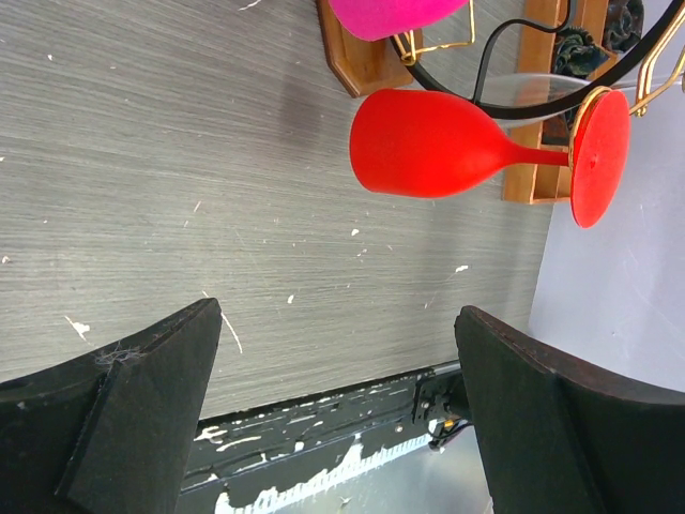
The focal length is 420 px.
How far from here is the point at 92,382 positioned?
0.07 m

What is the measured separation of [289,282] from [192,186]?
0.14 m

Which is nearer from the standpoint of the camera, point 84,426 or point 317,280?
point 84,426

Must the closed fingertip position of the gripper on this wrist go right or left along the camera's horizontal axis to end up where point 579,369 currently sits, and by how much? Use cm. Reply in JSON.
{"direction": "right", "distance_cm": 5.1}

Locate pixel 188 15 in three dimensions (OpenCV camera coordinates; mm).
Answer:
(-118, -187, 319)

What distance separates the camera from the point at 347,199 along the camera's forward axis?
0.46 meters

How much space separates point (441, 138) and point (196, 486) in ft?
1.27

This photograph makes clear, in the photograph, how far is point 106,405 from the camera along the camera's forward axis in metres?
0.08

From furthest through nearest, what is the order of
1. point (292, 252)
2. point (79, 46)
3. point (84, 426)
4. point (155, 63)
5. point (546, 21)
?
point (546, 21)
point (292, 252)
point (155, 63)
point (79, 46)
point (84, 426)

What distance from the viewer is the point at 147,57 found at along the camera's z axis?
30.6 cm

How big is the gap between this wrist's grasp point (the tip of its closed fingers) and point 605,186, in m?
0.20

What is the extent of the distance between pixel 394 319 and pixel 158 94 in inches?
14.85

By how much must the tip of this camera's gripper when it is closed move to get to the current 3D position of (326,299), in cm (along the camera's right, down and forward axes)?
(-1.6, 2.8, 32.1)

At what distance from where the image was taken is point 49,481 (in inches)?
2.58

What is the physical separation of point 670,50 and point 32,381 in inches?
38.81

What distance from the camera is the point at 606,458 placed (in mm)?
65

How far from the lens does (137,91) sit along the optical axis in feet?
1.00

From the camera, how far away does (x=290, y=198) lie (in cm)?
41.2

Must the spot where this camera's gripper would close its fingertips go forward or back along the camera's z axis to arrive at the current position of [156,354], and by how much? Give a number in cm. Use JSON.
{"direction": "back", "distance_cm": 5.2}

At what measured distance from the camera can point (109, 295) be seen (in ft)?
1.06

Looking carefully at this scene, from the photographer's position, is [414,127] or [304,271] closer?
[414,127]

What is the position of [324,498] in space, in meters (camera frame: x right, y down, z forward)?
(-0.023, 0.307, 0.533)

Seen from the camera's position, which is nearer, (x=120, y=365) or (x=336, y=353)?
(x=120, y=365)

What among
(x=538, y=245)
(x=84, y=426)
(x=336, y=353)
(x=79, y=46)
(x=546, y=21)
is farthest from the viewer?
(x=538, y=245)

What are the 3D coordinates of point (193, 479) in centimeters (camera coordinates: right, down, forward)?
(-14.5, 21.3, 40.2)

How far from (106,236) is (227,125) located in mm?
132

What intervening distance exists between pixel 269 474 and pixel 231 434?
0.08m
